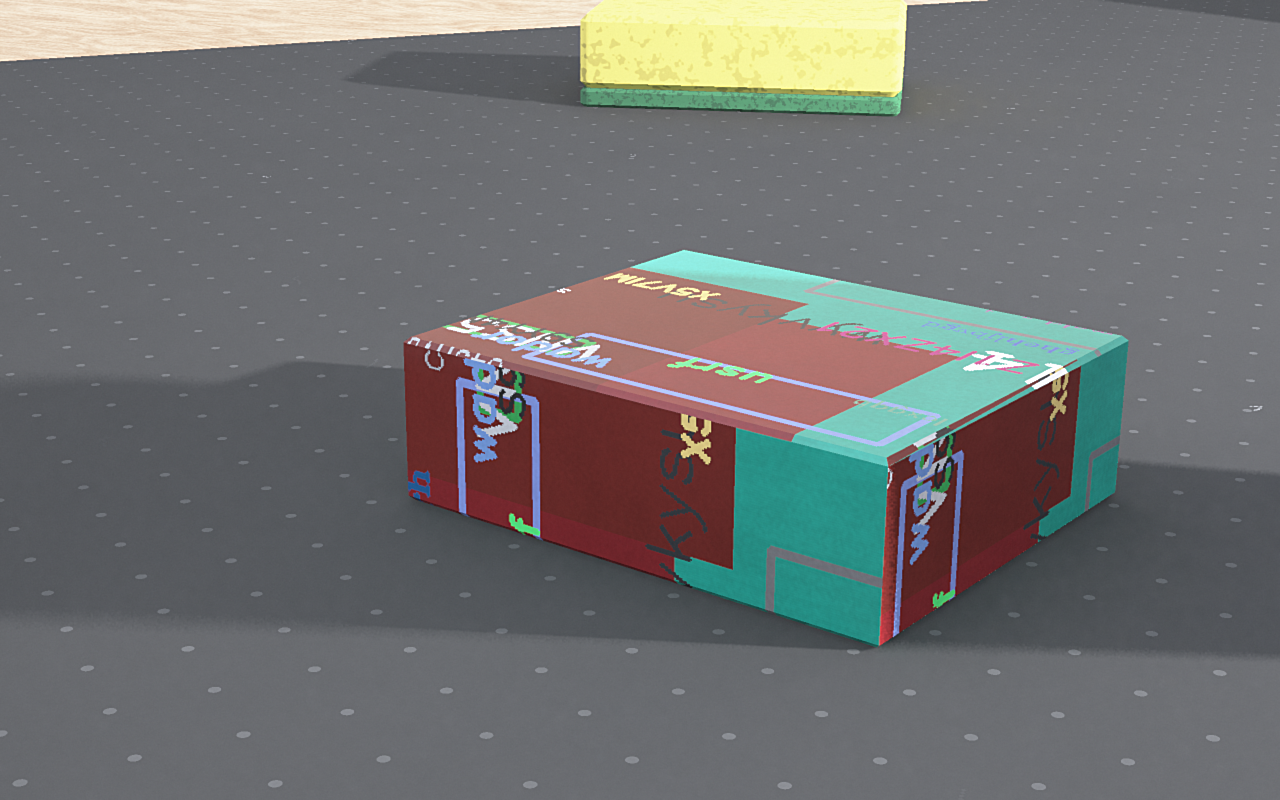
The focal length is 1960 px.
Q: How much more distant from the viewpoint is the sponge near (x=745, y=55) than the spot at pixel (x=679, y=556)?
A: 34.3 centimetres
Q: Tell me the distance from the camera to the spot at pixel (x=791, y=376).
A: 27.5 centimetres
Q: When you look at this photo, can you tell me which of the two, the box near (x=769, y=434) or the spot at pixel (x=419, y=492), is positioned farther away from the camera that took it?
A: The spot at pixel (x=419, y=492)
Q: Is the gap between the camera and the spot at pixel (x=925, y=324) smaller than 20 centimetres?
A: No
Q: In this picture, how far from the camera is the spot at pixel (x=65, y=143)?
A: 56.4 centimetres
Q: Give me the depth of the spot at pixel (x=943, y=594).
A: 26.3 centimetres
